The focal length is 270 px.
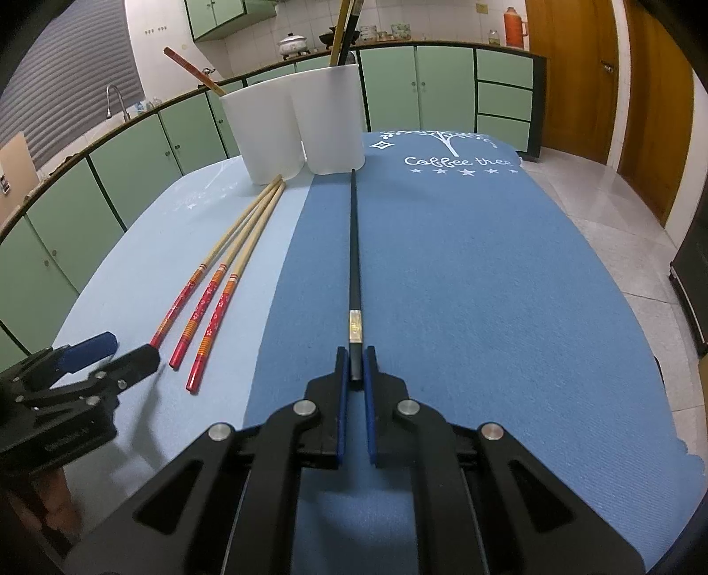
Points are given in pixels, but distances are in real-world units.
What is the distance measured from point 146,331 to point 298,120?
0.805ft

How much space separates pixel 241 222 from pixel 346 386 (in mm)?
202

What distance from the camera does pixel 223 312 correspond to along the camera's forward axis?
0.526ft

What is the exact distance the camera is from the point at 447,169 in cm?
25.9

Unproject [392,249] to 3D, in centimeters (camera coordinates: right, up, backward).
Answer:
(2.5, 2.7, -18.1)

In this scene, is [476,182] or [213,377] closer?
[213,377]

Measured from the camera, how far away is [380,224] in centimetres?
20.2

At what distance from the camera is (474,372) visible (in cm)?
11.5

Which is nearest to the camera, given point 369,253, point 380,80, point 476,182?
point 369,253

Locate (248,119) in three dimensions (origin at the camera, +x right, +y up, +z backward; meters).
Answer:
(-0.113, 0.180, -0.230)

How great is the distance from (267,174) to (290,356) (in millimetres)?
236

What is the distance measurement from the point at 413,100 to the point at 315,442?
6.124 feet

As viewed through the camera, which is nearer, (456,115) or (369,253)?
(369,253)

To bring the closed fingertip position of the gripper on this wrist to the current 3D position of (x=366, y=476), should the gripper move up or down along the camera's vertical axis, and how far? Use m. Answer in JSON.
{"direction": "down", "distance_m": 0.039}

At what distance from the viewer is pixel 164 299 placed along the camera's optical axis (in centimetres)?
18.2

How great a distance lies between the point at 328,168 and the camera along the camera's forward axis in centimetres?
28.0

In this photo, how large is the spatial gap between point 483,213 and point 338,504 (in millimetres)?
218

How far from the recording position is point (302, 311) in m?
0.154

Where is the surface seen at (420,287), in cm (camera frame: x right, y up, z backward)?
(3.8, 0.1, -15.5)

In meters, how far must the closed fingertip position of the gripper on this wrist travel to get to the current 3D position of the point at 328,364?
0.014

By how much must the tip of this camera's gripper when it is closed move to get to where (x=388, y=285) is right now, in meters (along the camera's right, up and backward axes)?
(0.018, 0.039, -0.030)

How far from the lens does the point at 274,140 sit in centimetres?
25.4

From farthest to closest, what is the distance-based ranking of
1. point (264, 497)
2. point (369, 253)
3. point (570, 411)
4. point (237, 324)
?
point (369, 253) > point (237, 324) > point (570, 411) > point (264, 497)

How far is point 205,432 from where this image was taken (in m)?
0.061

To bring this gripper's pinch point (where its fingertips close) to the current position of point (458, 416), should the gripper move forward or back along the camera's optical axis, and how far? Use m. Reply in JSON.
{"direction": "back", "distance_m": 0.027}

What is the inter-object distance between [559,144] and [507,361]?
2577 mm
